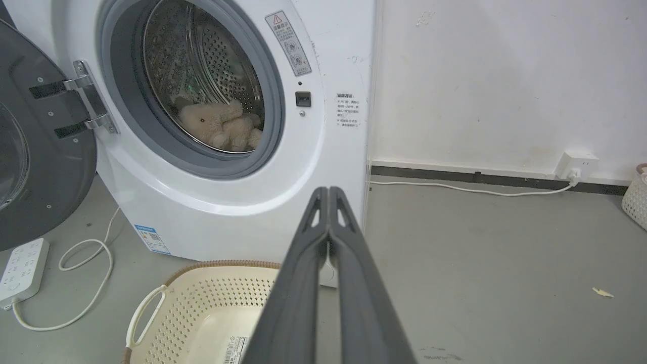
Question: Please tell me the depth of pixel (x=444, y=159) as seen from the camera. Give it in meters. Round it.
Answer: 0.91 meters.

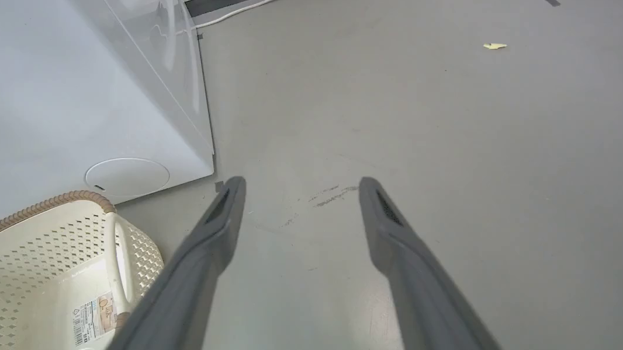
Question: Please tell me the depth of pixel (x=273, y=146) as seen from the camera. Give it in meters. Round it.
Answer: 0.53 meters.

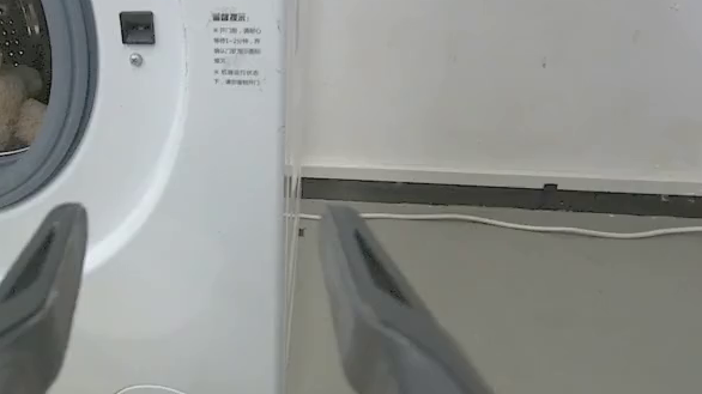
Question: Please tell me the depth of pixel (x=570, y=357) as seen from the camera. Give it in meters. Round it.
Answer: 0.82 meters.

